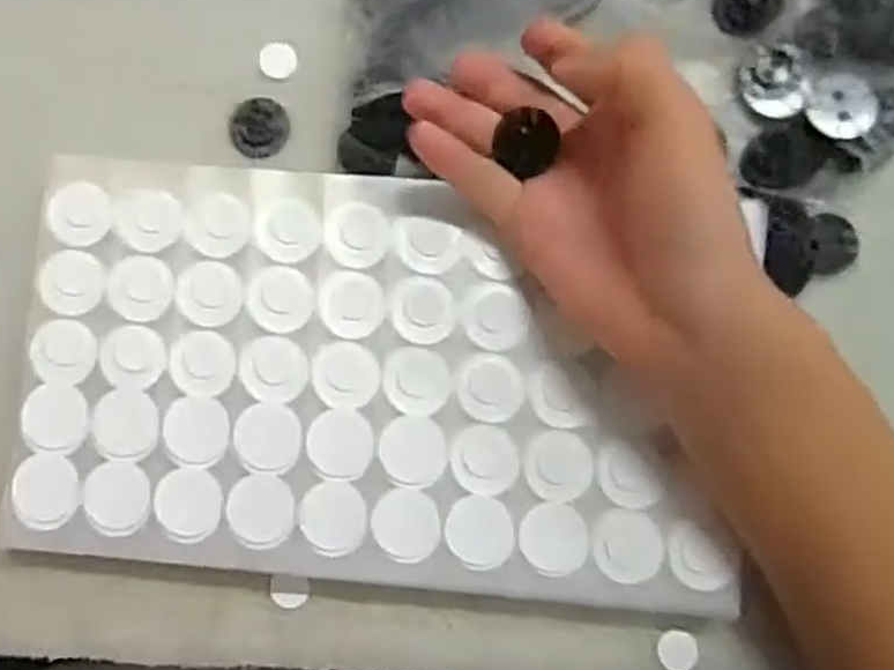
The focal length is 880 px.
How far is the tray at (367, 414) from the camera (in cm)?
36.3
